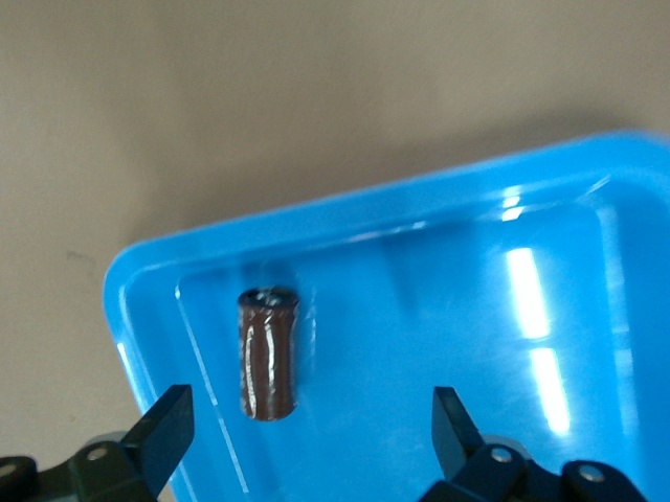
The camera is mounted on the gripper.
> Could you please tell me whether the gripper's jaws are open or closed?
The gripper's jaws are open, with a wide gap between them.
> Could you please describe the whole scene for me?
A shiny blue tray sits on a plain beige surface, with a small, dark brown cylinder inside it towards the left. Two black gripper jaws reach in from the bottom edge, and bright light reflects off the right side of the tray.
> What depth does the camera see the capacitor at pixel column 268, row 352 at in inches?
Around 7.6 in.
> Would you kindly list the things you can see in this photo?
I can see a blue tray, a brown cylindrical component, two black gripper jaws and a plain beige surface.
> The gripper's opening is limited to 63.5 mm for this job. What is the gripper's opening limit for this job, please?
63.5 mm
